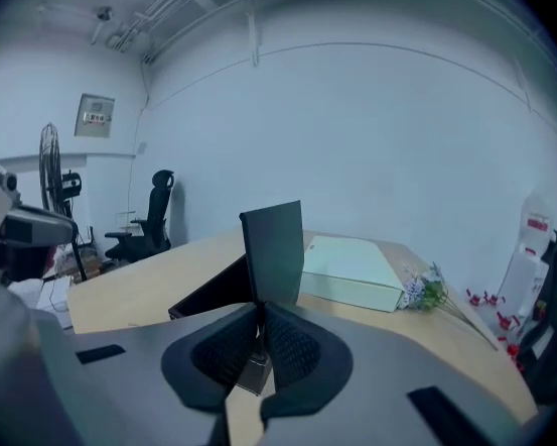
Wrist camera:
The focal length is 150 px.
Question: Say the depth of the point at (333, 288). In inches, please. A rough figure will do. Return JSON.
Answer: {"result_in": 12}

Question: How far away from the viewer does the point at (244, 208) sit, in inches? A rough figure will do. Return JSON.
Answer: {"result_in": 45}

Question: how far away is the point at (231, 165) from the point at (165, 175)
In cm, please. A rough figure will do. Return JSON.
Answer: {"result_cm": 62}

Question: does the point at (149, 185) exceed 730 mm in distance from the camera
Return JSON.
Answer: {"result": true}

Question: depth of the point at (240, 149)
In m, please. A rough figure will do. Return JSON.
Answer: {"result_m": 1.07}

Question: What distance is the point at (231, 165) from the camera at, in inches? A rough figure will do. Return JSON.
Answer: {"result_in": 44}

